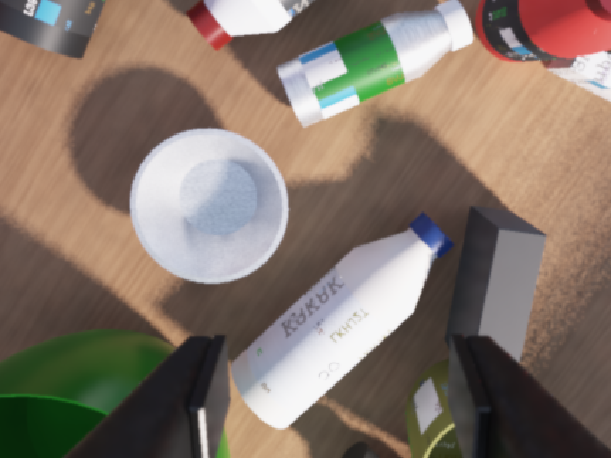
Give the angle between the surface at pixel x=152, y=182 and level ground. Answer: about 59°
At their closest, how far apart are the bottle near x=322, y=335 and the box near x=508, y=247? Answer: about 0.6 in
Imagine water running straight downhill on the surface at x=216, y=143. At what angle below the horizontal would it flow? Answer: about 59°
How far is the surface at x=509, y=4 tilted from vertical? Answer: about 0°
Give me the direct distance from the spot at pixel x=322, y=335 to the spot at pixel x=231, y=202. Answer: about 4.4 in
